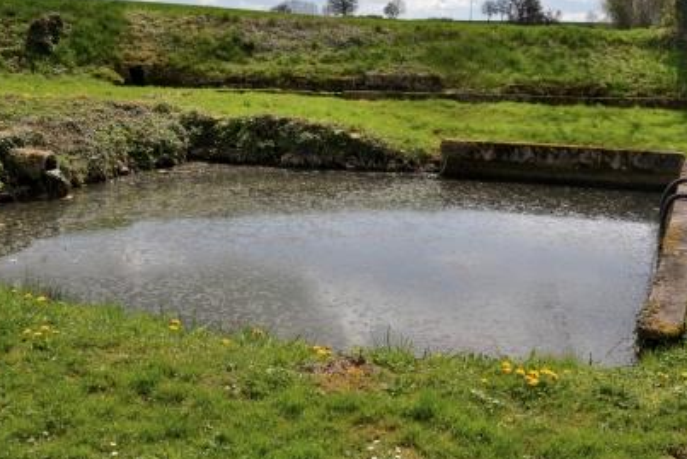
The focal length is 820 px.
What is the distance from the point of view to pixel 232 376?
685 cm

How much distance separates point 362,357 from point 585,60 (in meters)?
24.1

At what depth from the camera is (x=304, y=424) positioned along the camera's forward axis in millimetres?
6025

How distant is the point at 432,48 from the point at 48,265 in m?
20.8

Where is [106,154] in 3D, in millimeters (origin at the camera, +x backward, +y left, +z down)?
(-18416, 5268, -1672)

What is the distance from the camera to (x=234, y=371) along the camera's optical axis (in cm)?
697

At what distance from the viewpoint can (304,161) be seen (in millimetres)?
20144

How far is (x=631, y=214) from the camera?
15.7 m

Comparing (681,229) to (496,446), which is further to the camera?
(681,229)

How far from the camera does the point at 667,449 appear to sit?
5.86 meters

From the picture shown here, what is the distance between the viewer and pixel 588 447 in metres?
5.82

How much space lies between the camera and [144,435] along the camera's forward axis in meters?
5.84

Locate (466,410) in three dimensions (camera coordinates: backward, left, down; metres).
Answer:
(-6.34, -0.95, 1.39)

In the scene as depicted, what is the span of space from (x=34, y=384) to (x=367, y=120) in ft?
52.6

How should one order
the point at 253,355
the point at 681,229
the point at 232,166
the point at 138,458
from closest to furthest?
the point at 138,458
the point at 253,355
the point at 681,229
the point at 232,166

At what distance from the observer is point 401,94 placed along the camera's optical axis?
25.4 m

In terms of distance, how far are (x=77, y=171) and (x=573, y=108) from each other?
45.8 feet

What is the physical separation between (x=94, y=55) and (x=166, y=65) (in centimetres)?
245

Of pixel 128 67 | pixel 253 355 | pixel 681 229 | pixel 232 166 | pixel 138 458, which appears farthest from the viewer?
pixel 128 67

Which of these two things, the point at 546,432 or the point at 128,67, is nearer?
the point at 546,432

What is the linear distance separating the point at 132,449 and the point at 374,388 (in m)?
2.03

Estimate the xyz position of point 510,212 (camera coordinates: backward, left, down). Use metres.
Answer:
(-15.71, -3.20, -0.33)
